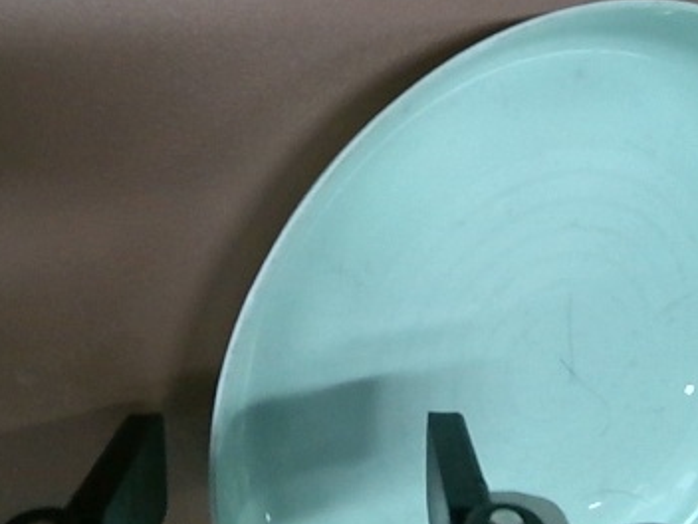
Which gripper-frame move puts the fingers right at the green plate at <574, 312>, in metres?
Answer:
0.068 meters to the right, 0.022 meters up and 0.029 meters forward
